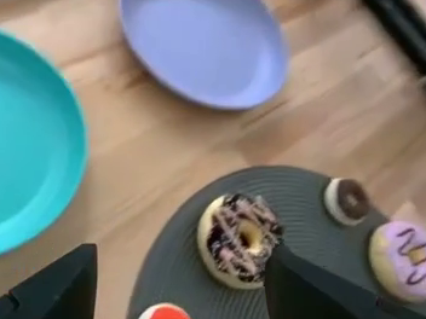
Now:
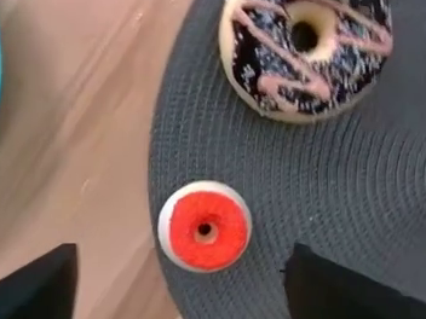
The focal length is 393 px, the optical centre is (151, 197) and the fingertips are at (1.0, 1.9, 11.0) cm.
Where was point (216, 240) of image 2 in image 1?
out of view
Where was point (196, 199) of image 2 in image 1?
[169, 312]
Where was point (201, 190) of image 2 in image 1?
[172, 307]
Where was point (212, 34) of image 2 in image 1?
[193, 221]
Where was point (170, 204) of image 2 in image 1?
[150, 311]
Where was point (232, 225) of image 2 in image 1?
out of view
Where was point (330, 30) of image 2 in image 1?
[258, 240]
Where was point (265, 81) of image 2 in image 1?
[224, 252]
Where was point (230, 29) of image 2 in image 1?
[210, 219]
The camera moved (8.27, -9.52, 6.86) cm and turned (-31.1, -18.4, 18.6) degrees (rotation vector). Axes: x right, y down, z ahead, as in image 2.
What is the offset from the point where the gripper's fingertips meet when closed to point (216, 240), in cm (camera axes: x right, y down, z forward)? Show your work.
In image 1: out of view, so can't triangulate
Depth ~ 20.5 cm
Right of the camera = (x - centre x) * depth / focal length = (216 - 151) * 20.5 / 393 = 3.4 cm
Down from the camera = (y - centre y) * depth / focal length = (240 - 197) * 20.5 / 393 = 2.2 cm
Offset = (right, down, depth) - fingertips = (3.4, 2.2, 20.5) - (1.0, 1.9, 11.0) = (2.4, 0.3, 9.5) cm
Between the fingers? no
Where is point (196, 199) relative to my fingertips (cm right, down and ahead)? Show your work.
In image 1: (169, 312)
Lens distortion: small
Without the rotation = (169, 312) rotated by (31.1, 18.4, -18.6) degrees = (306, 60)
Parallax in y = 60 - 199 = -139 px
Pixels from centre = 60 - 197 = -137 px
Depth = (focal length * move down - pixels from centre * move ahead) / parallax = (393 * (-9.52) - (-137) * 6.86) / (-139) = (-3741.36 - (-939.82)) / (-139) = -2801.54 / (-139) = 20.2 cm
Right of the camera = (x - centre x) * depth / focal length = (196 - 151) * 20.2 / 393 = 2.3 cm
Down from the camera = (y - centre y) * depth / focal length = (199 - 197) * 20.2 / 393 = 0.1 cm
Offset = (right, down, depth) - fingertips = (2.3, 0.1, 20.2) - (1.0, 1.9, 11.0) = (1.3, -1.8, 9.2) cm
Between the fingers? no
